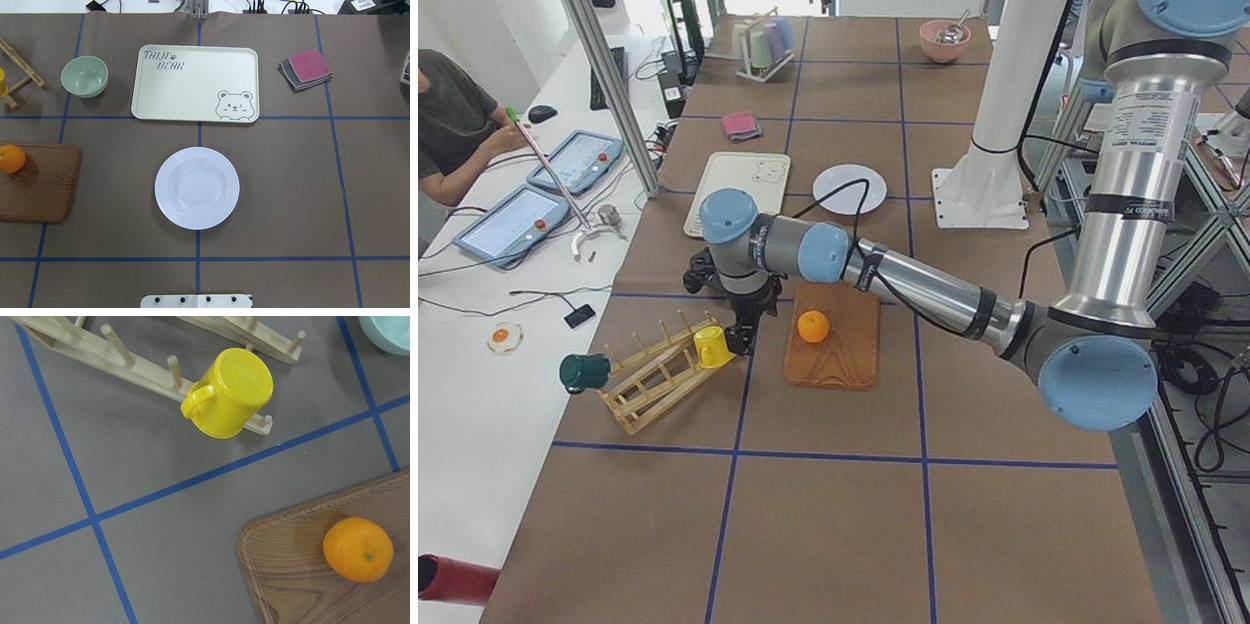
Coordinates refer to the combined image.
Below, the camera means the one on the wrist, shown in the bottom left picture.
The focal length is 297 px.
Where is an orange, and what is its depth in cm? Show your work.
Location: (358, 549)
Opposite edges: (342, 576), (373, 523)
Size in the image = √((373 - 342)² + (576 - 523)²) = 61 px
Physical size ≈ 7.0 cm
Distance from the camera = focal length · physical size / size in the image = 297 · 7.0 / 61 = 34.1 cm
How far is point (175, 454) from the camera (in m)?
0.392
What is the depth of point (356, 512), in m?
0.384
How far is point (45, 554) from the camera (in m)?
0.389
